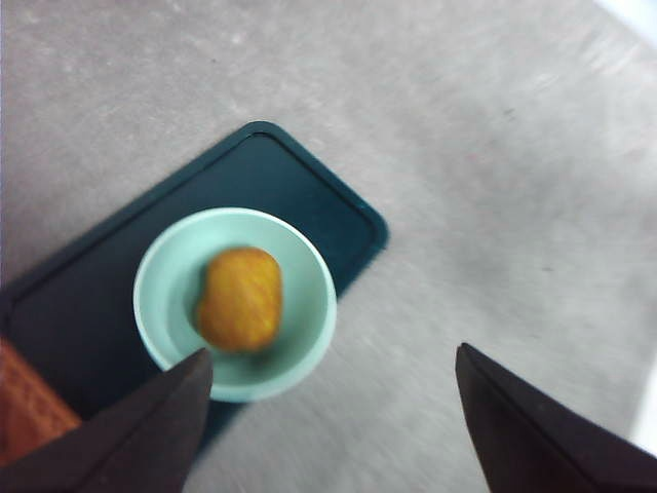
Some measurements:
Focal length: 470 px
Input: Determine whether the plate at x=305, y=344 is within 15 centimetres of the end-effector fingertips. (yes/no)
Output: no
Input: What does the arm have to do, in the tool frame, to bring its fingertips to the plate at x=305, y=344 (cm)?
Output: left 2.1 centimetres, down 9.5 centimetres, forward 15.7 centimetres
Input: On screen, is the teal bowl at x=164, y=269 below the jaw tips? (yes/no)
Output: no
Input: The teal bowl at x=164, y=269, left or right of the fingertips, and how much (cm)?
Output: left 11.3 centimetres
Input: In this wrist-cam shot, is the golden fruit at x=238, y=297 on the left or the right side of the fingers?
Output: left
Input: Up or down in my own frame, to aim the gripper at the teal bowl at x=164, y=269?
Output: down
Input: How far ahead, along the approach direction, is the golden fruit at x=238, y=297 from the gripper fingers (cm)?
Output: about 16.6 centimetres
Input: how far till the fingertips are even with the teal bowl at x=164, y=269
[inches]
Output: about 6.9 inches
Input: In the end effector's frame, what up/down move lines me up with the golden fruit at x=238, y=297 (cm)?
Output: down 6.5 centimetres
